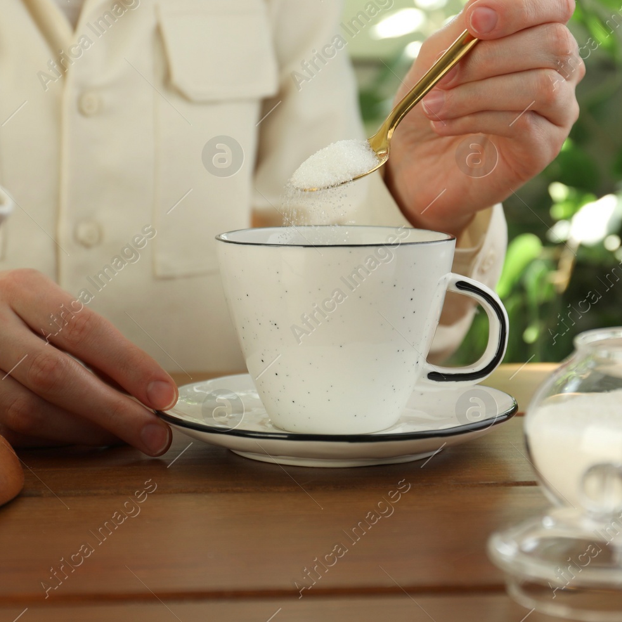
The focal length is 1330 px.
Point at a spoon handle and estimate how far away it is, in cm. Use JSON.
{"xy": [454, 54], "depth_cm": 58.4}
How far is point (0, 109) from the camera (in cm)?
77.1
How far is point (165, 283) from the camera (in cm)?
84.2
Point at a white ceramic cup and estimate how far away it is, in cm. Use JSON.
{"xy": [346, 321], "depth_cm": 48.9}
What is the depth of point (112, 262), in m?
0.814
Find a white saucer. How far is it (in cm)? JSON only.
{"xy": [385, 447], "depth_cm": 47.8}
